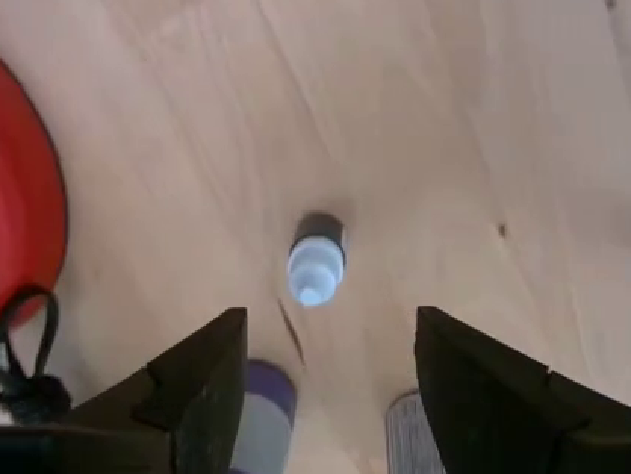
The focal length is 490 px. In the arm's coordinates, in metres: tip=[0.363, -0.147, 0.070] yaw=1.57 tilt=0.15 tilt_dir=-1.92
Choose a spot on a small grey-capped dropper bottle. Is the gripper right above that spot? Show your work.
Small grey-capped dropper bottle: pixel (318, 256)
Going straight down, the gripper lands at: (344, 265)
Error right in the image ≈ -0.008 m
Error up in the image ≈ 0.003 m
Image right, in the arm's axes = (cos(yaw), sin(yaw)) = (cos(1.57), sin(1.57)) = (0.001, 1.000)
Image up, in the arm's axes = (-sin(yaw), cos(yaw)) = (-1.000, 0.001)
Move = error right × image right + error up × image up = -0.008 × (0.001, 1.000) + 0.003 × (-1.000, 0.001) = (-0.003, -0.008) m
Goal = tip + move = (0.363, -0.147) + (-0.003, -0.008) = (0.360, -0.155) m
Length of the move = √((-0.003)² + (-0.008)²) = 0.009 m
Lined up (within 0.02 m)? 0.009 < 0.02, so yes
